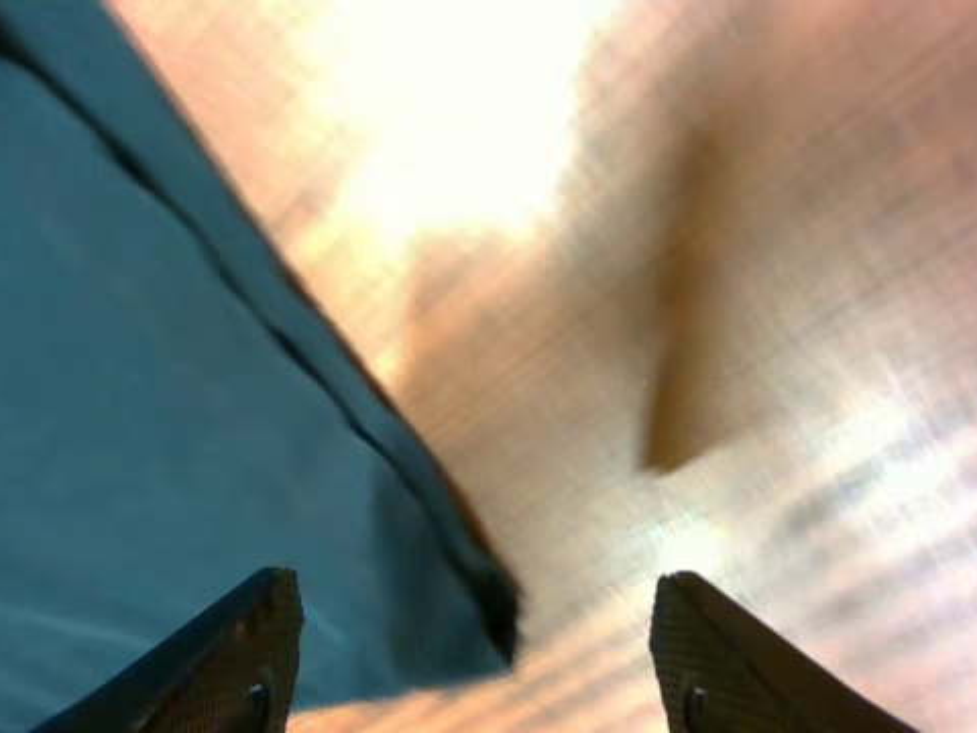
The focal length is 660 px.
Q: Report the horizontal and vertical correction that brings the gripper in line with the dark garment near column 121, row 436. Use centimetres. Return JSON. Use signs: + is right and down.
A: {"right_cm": -7.3, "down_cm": -0.2}
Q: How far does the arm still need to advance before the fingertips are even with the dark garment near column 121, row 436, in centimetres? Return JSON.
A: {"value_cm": 4.4}
